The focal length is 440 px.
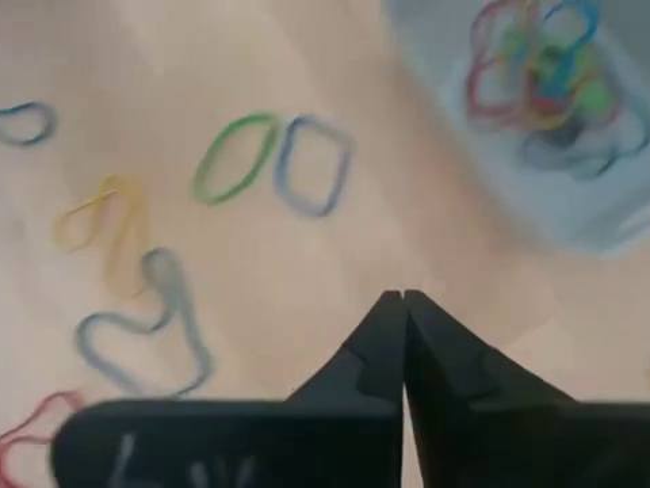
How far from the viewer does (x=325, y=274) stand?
294 mm

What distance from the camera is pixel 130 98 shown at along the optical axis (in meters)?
0.326

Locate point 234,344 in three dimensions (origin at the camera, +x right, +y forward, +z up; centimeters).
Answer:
(-6.0, 30.2, -6.8)

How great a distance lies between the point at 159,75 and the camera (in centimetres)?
32.4

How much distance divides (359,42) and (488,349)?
278 mm

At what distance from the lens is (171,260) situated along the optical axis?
0.313 m

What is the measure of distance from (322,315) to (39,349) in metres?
0.205

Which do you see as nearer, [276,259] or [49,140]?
[276,259]

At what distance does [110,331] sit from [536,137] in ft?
1.040

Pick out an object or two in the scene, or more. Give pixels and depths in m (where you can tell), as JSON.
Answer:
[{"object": "green band", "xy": [236, 155]}, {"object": "bin", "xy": [603, 129], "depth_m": 0.267}, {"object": "blue band", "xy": [312, 166]}]

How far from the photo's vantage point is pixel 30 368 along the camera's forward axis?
326 mm

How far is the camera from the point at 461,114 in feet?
0.932

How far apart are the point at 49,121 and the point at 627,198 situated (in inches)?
15.88

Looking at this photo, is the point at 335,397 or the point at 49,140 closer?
the point at 335,397

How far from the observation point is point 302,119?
0.996ft

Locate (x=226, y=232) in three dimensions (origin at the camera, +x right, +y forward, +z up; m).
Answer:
(-0.067, 0.308, 0.008)

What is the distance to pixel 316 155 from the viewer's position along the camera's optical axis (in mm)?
300

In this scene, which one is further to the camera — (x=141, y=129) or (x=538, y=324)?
(x=141, y=129)
